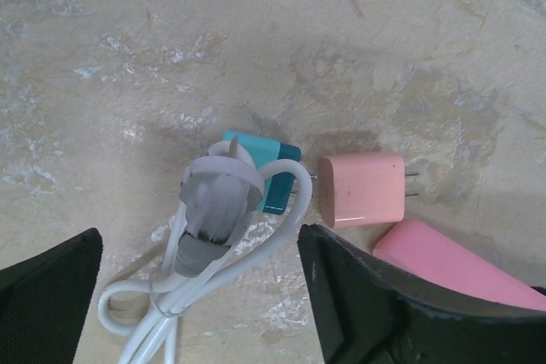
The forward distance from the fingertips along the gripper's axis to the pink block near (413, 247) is 0.8 in.
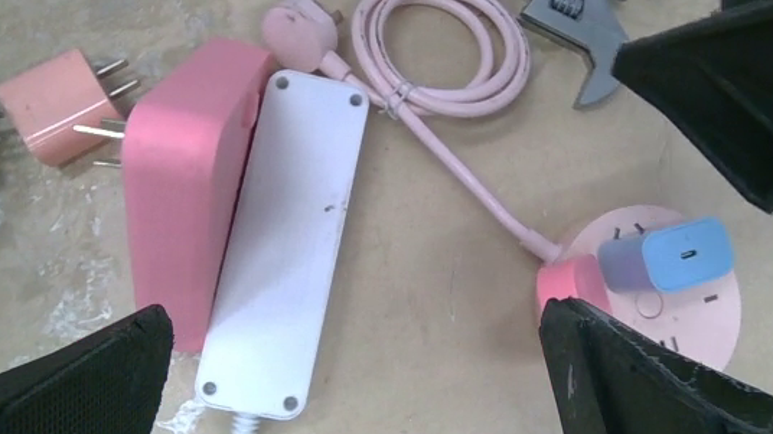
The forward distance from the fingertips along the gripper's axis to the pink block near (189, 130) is 2.8 in.
